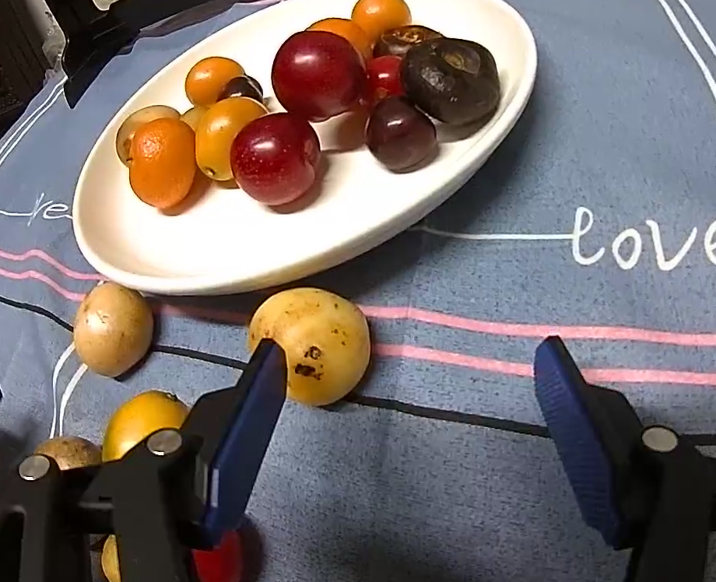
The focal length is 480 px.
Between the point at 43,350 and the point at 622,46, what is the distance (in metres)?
0.35

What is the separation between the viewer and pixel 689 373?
11.8 centimetres

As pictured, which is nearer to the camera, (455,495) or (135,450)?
(135,450)

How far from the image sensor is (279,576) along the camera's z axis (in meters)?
0.13

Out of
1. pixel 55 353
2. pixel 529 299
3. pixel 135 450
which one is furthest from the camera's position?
pixel 55 353

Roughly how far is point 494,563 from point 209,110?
0.22 m

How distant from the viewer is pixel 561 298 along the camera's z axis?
14.9cm

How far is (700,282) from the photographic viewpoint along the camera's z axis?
0.422 ft

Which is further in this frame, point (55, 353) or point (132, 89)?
point (132, 89)

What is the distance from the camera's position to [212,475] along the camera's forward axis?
0.254ft

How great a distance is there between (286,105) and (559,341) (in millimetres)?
150

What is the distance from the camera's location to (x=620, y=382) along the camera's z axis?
0.13m

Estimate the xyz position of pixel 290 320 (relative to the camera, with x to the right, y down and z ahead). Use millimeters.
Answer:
(-20, 9, 143)

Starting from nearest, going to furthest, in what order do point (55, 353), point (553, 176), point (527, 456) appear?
1. point (527, 456)
2. point (553, 176)
3. point (55, 353)

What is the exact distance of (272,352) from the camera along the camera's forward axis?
0.376 feet

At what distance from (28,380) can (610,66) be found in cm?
34.8

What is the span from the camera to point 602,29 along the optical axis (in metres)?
0.21

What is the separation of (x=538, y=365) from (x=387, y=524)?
0.07 m

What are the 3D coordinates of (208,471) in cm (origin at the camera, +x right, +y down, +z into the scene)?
(-2.7, 3.2, 7.8)

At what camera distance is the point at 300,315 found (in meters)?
0.14

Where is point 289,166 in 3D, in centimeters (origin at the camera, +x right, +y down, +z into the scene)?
(-2.8, -4.9, 18.7)

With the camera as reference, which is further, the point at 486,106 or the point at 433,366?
the point at 486,106

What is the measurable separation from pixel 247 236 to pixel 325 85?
7.4 centimetres
